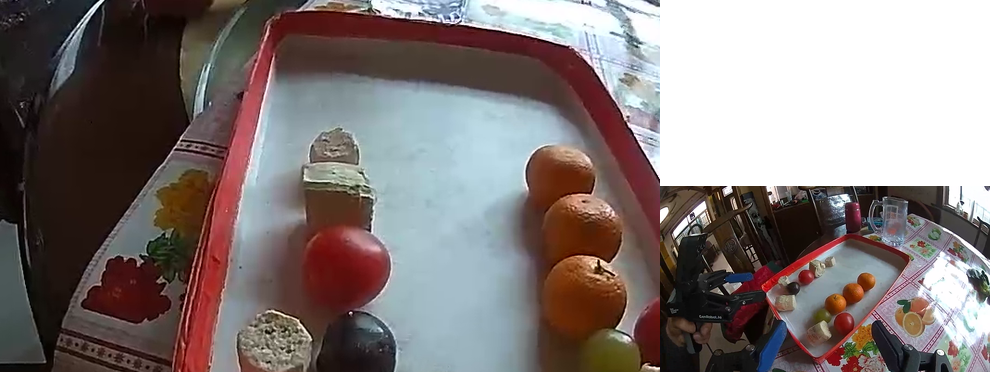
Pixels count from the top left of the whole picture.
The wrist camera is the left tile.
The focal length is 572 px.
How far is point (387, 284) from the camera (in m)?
0.230
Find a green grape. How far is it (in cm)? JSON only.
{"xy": [609, 357], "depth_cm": 18.4}
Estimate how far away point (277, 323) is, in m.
0.181
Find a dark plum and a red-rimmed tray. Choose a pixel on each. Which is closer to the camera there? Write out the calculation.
Dark plum: pixel (356, 351), depth: about 18.1 cm
Red-rimmed tray: pixel (636, 174), depth: about 26.8 cm
Comparison: 18.1 < 26.8
Closer to the camera: dark plum
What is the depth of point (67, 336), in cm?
22.6
